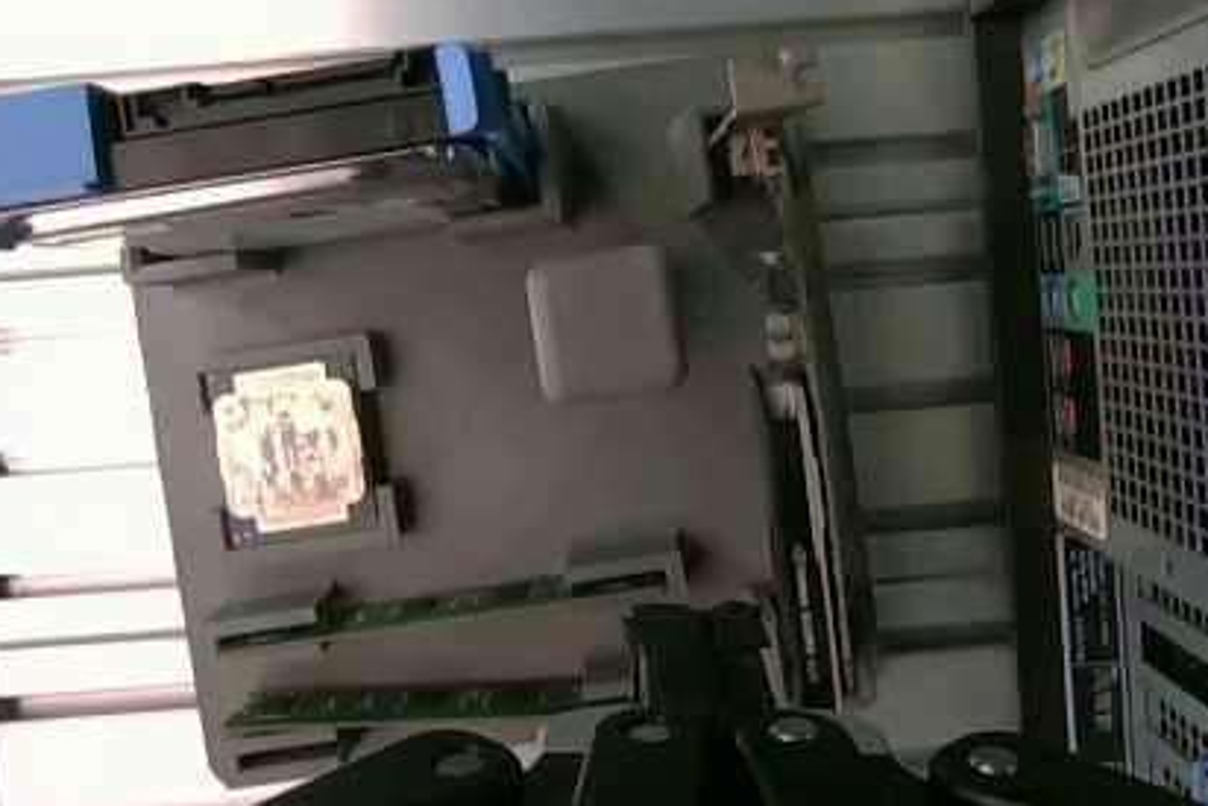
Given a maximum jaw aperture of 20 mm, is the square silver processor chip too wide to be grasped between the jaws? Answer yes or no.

yes

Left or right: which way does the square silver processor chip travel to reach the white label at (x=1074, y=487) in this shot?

right

